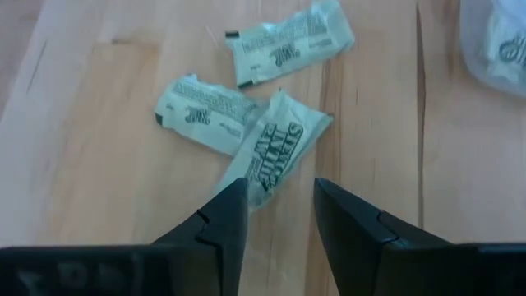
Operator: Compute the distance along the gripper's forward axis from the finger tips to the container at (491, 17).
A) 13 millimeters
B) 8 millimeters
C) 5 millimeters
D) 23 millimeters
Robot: D)
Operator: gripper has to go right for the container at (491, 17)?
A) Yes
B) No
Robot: A)
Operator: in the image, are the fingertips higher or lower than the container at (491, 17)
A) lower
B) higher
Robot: A)
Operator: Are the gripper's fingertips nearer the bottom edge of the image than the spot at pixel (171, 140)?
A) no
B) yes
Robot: B)
